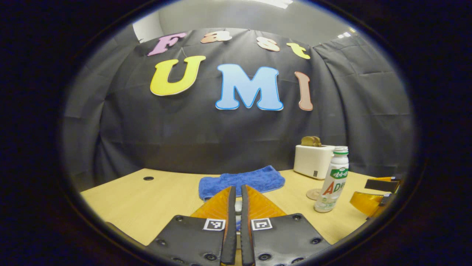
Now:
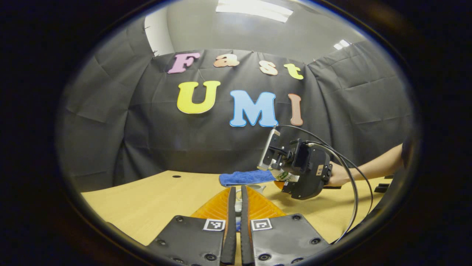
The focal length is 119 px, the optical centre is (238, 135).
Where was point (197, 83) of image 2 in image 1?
[176, 60]
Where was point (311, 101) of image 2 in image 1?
[321, 84]
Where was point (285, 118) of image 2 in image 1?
[292, 101]
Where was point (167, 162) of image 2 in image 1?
[142, 158]
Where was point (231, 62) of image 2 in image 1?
[221, 38]
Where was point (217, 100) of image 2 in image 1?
[200, 76]
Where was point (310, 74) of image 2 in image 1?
[317, 56]
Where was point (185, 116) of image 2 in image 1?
[159, 100]
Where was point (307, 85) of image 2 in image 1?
[315, 66]
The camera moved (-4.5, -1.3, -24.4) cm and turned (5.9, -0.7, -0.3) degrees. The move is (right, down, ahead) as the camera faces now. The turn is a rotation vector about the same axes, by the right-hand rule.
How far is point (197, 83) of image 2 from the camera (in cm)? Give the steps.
Same point in image 1: (176, 60)
Lens distortion: too large to triangulate
Depth by eye ≈ 85.1 cm
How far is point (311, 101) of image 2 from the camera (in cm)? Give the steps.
Same point in image 1: (321, 84)
Lens distortion: too large to triangulate
Depth by eye ≈ 97.1 cm
